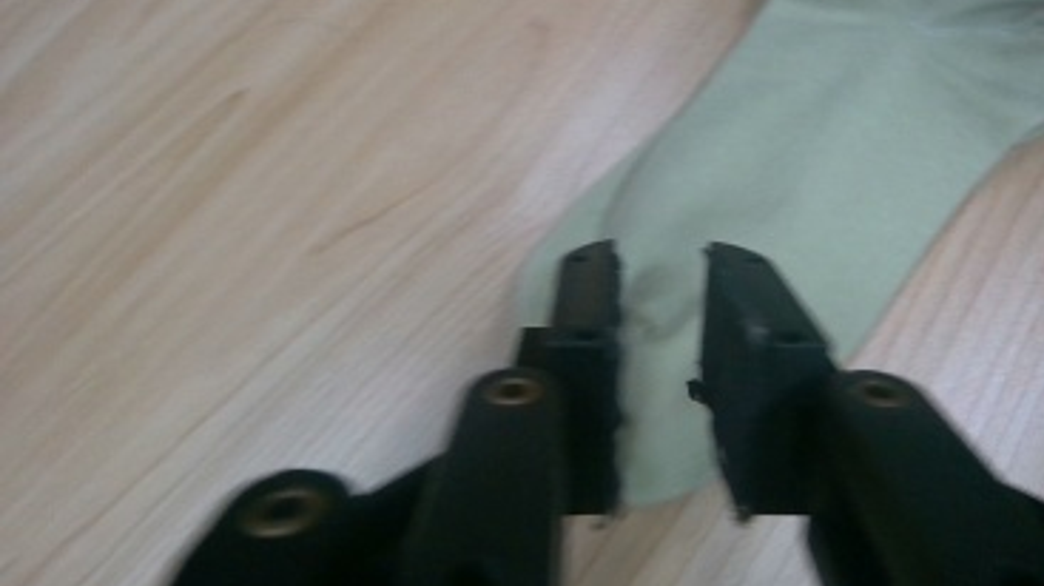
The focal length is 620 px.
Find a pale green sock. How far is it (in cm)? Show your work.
Pixel: (914, 58)
Edge pixels: (700, 94), (901, 284)
Size in pixels = √((901 − 700)² + (284 − 94)²) = 277 px
True size ≈ 7.6 cm
Distance from the camera = focal length × true size / size in pixels = 620 × 7.6 / 277 = 17.0 cm
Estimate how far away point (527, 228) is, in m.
0.17
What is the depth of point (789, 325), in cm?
8.1
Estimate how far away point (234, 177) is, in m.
0.18
